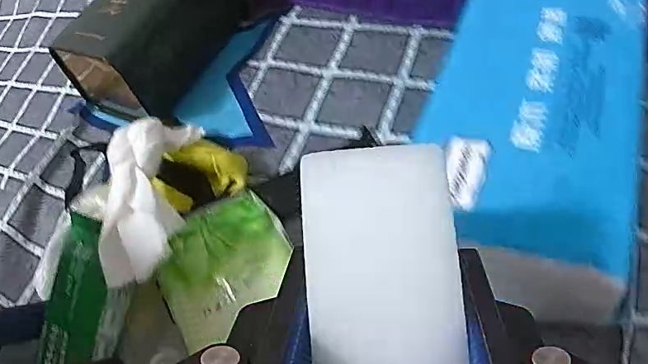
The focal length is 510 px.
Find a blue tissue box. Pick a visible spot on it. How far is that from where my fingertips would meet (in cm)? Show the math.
Where the fingertips would meet: at (389, 273), depth ≈ 12.9 cm
Blue tissue box: at (541, 134), depth ≈ 17.5 cm
Forward = object depth - fingertip depth = 17.5 - 12.9 = 4.6 cm
Right of the fingertips ≈ 5.4 cm
Down from the fingertips ≈ -3.6 cm
Distance = √(forward² + right² + down²) = √(4.6² + 5.4² + (-3.6)²) = 8.0 cm
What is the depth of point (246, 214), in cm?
20.8
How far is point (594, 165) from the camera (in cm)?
16.5
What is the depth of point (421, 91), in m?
0.278
